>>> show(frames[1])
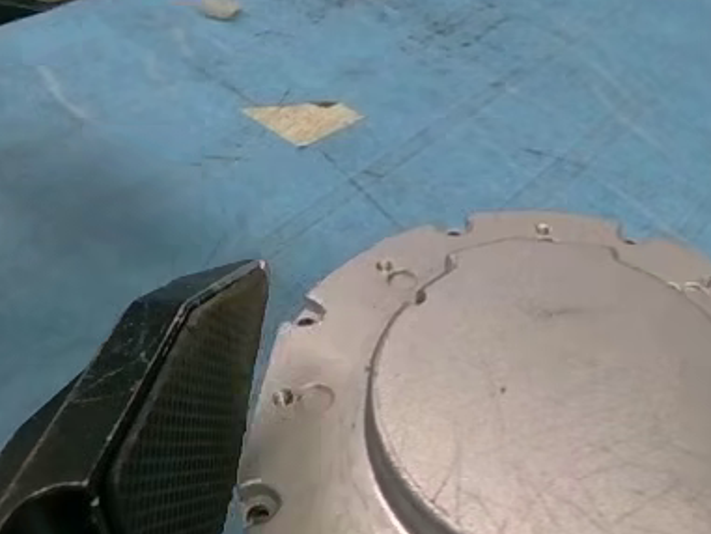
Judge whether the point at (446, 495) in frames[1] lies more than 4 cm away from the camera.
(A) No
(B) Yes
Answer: B
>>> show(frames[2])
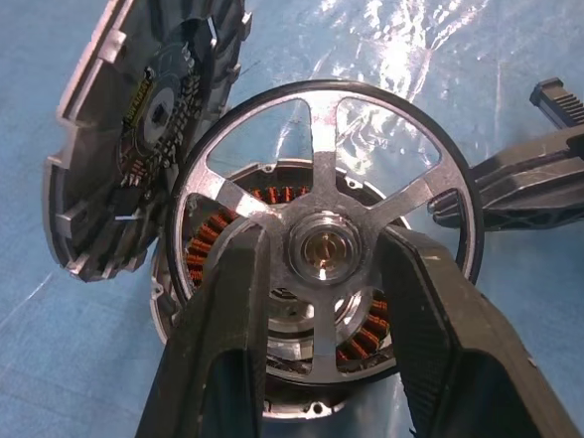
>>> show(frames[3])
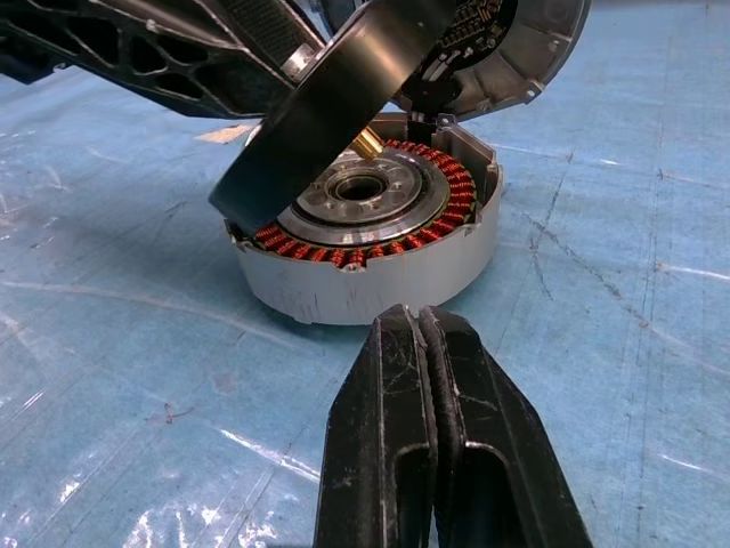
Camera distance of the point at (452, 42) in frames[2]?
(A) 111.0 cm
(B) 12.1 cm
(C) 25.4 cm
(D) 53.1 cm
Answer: C
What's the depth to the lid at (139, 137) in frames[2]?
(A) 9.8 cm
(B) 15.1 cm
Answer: A
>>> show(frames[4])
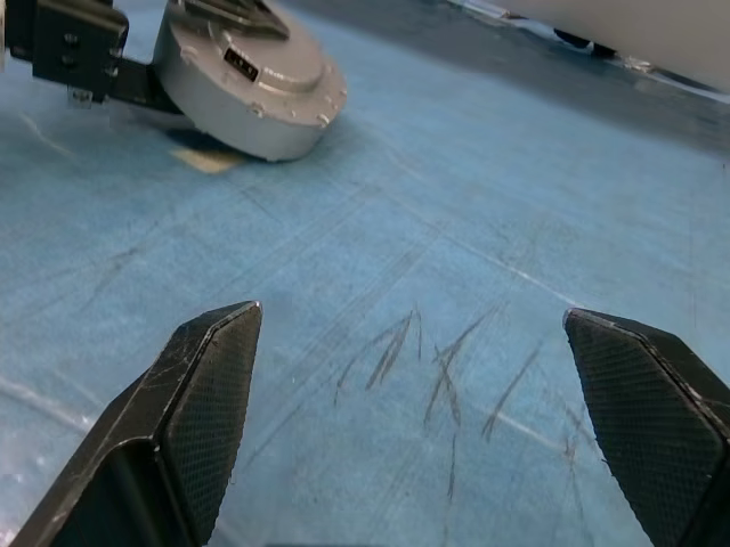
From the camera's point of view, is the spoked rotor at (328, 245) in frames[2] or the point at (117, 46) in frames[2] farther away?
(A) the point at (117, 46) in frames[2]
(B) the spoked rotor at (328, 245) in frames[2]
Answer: B
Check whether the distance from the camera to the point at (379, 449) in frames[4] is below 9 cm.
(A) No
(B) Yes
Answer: A
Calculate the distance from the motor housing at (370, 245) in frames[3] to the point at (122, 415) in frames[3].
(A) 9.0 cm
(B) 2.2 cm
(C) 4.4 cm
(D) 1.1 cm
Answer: A
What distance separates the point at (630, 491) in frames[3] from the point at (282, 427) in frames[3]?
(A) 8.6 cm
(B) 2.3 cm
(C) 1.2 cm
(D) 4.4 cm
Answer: A
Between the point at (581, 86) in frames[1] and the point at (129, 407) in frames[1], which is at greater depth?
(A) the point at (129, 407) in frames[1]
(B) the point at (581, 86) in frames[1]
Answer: B
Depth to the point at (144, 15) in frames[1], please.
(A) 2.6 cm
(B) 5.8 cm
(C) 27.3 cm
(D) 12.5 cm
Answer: C
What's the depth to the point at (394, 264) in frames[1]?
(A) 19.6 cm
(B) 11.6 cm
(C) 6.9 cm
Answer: B
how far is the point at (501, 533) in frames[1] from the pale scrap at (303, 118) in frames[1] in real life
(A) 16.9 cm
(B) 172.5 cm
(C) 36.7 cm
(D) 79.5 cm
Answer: A
